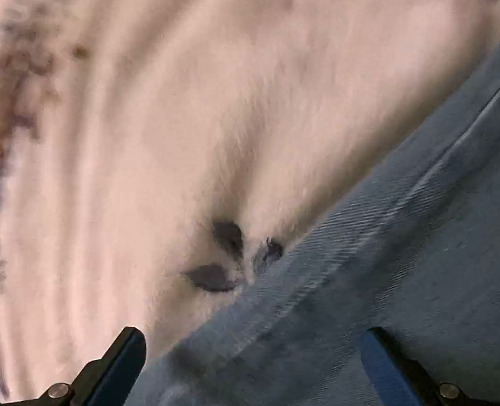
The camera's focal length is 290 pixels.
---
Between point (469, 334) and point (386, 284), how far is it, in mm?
38 mm
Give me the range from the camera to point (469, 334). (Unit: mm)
72 mm
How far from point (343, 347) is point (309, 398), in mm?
24 mm
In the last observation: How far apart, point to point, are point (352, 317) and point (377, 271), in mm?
18 mm
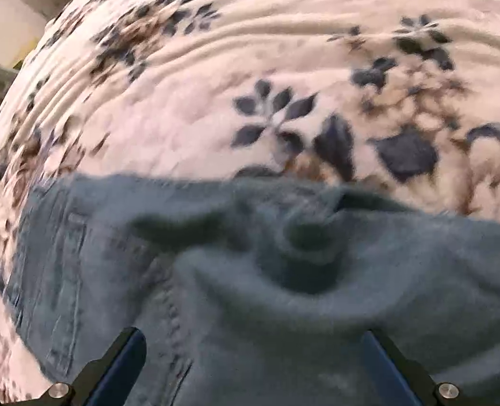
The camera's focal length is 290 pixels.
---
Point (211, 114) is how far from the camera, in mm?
244 mm
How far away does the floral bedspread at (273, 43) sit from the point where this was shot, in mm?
251 mm
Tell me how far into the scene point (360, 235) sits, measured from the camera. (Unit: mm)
161 mm
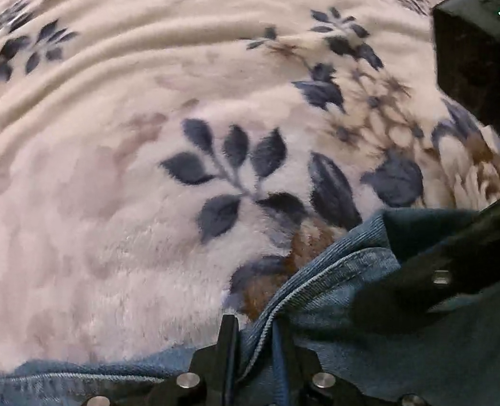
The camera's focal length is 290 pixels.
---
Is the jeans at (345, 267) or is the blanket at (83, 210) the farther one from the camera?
the blanket
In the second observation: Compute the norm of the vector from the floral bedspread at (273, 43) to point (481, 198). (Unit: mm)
220 mm
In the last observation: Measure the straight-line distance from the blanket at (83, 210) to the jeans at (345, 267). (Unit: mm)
138 mm
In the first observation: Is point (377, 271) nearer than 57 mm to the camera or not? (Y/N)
N
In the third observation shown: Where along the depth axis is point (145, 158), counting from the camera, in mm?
155 mm
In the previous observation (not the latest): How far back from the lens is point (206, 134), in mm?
237 mm
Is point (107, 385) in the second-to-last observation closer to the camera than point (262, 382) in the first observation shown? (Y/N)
Y
